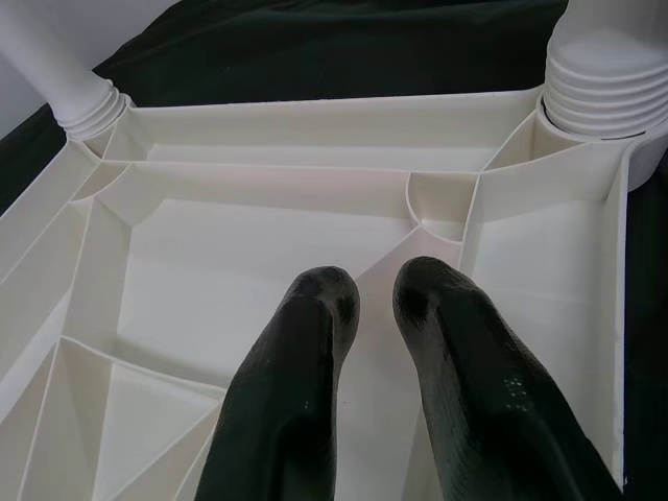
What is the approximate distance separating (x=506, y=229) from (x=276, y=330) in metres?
0.133

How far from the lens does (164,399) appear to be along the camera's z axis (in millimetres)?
181

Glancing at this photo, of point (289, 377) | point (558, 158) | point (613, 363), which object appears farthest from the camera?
point (558, 158)

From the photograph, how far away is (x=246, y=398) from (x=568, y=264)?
14.1 cm

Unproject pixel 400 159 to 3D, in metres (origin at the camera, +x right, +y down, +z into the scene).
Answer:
(0.032, -0.045, 0.212)

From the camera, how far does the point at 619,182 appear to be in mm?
150

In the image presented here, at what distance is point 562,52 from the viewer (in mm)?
150

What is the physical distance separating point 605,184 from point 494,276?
5.6 cm

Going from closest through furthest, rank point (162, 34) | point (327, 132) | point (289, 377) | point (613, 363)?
1. point (289, 377)
2. point (613, 363)
3. point (327, 132)
4. point (162, 34)

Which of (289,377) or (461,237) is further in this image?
(461,237)

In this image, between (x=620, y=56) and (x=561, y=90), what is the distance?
19 millimetres

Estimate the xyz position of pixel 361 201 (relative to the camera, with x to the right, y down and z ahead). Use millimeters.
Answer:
(12, -21, 193)

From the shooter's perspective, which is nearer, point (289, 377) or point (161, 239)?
point (289, 377)

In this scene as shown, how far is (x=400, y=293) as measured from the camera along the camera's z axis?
0.096 m

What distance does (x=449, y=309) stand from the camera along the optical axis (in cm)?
7.2

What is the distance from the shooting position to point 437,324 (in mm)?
72

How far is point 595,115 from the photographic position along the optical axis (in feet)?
0.492

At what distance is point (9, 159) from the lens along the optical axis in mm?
364

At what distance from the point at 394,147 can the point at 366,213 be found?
0.145 feet

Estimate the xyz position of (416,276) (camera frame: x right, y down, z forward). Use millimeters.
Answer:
(17, 6, 89)

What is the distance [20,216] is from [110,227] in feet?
0.197

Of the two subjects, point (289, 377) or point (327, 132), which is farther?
point (327, 132)

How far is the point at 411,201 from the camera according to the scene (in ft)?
0.588
